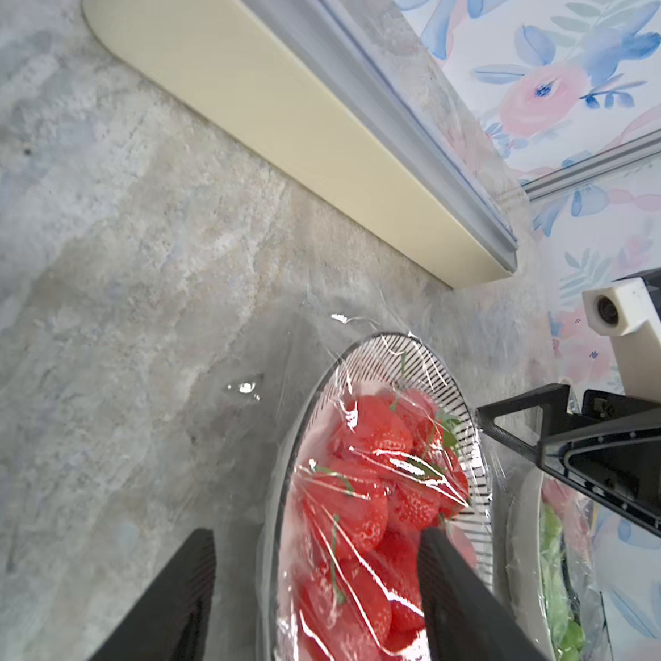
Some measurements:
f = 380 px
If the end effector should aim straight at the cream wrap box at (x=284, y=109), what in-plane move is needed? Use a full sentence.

The end effector points straight at the cream wrap box at (x=284, y=109) after shifting 0.6 in left and 3.6 in up.

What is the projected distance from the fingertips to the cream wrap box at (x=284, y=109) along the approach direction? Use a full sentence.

Depth-wise, along the approach, the cream wrap box at (x=284, y=109) lies in front of the fingers by 5.4 in.

